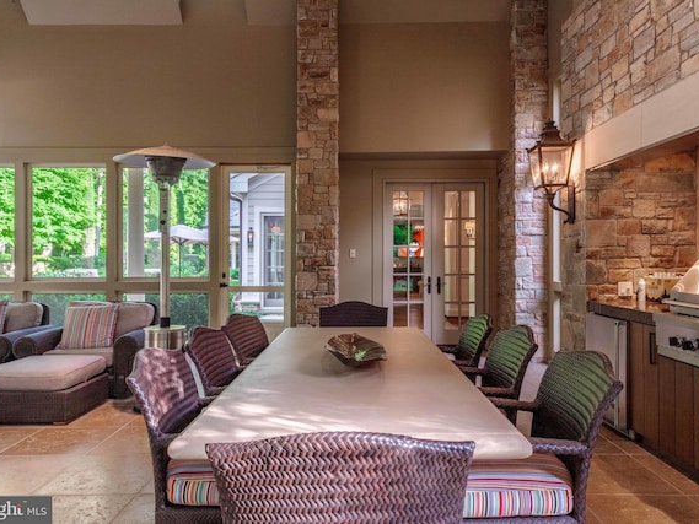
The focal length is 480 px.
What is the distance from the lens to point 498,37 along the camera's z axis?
567cm

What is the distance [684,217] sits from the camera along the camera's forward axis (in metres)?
3.54

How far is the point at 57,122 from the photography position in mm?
5843

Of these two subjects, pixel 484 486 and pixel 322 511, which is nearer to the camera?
pixel 322 511

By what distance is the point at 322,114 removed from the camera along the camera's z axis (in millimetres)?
5344

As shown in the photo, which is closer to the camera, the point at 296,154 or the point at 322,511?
the point at 322,511

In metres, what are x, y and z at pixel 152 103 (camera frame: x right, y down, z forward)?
(-2.34, -1.89, 5.82)

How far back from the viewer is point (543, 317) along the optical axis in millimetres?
5472

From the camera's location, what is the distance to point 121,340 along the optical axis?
4.19m

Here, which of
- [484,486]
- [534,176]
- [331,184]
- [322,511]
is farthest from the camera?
[331,184]

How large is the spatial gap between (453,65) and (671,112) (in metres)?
3.34

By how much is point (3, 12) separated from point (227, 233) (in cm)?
367

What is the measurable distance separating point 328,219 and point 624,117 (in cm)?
304

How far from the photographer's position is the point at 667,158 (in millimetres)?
3479

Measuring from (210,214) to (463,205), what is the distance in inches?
127

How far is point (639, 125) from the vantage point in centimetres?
305

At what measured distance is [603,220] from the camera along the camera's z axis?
3.59 meters

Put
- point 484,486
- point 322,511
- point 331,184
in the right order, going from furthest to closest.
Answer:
point 331,184 > point 484,486 > point 322,511

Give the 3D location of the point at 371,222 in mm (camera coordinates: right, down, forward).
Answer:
(290, -513, 6304)

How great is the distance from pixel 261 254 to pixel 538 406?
180 inches

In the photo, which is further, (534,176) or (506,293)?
(506,293)

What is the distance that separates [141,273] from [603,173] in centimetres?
511

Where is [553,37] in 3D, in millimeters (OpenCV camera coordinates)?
(2227, -2454, 5237)
